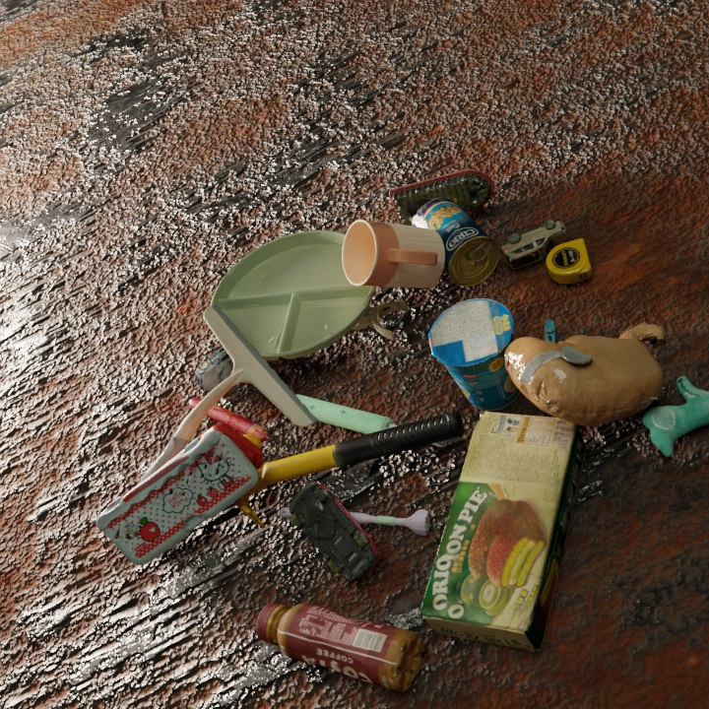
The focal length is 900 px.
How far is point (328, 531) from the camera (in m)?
0.962
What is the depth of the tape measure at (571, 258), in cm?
115.2
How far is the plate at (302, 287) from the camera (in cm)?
119.8
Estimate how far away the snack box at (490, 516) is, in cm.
93.7
